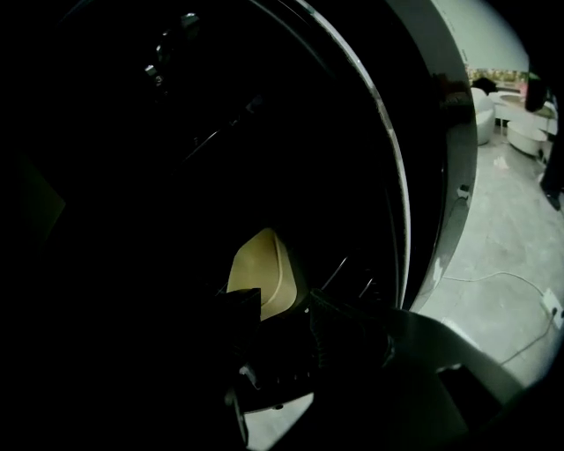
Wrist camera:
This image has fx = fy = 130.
what is distance of pixel (251, 255) to the camera
Report lengths in centimetres. Leave out the unit.
=> 26.0
What's the range from the camera to pixel (242, 277)? Report lengths in centimetres. Leave out the unit.
=> 23.6
How far is pixel (244, 264) from me, looking through this camera? Report lengths in centimetres. Leave out the unit.
=> 25.4
Taking depth into account, what's the distance between pixel (244, 264) and pixel (251, 255)? Report lengths in centimetres. Leave out the unit.
=> 2.2
Say the depth of pixel (282, 308). Report lengths in centimetres. Leave out the unit.
=> 16.6
Taking 9 cm as the threshold, is pixel (278, 299) beyond it from the camera? Yes or no?
=> yes
